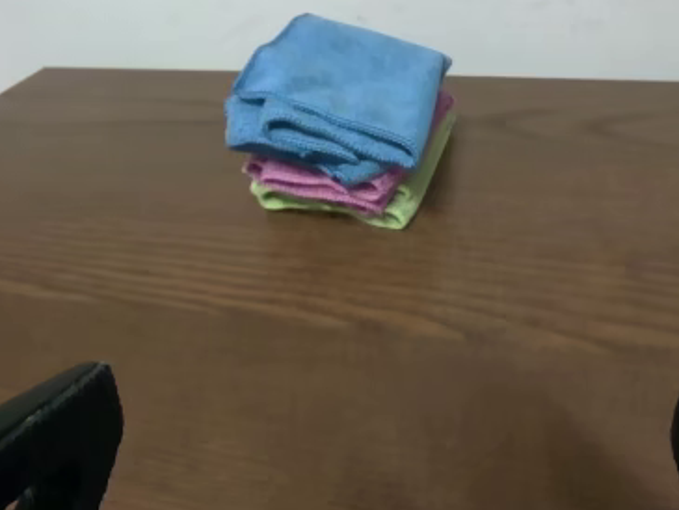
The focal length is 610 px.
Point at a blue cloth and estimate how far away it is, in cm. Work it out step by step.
Position in the image: (332, 103)
Opposite edges: (242, 71), (428, 130)
Span in pixels = sqrt((428 - 242)**2 + (130 - 71)**2) = 195 px
Physical span ~ 12.8 cm
Depth = focal length * physical span / span in pixels = 610 * 12.8 / 195 = 40.0 cm
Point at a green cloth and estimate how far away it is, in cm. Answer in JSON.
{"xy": [400, 209], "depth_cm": 40.2}
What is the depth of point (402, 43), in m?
0.45
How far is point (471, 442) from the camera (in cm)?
26.9
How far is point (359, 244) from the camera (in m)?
0.39
